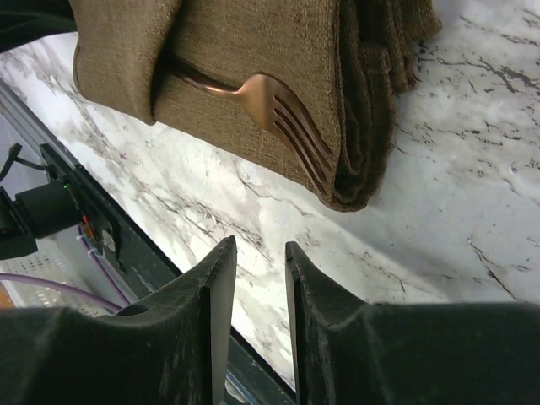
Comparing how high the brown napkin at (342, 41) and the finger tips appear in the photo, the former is higher.
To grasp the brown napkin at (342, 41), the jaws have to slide right.
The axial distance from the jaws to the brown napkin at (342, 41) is 24mm.
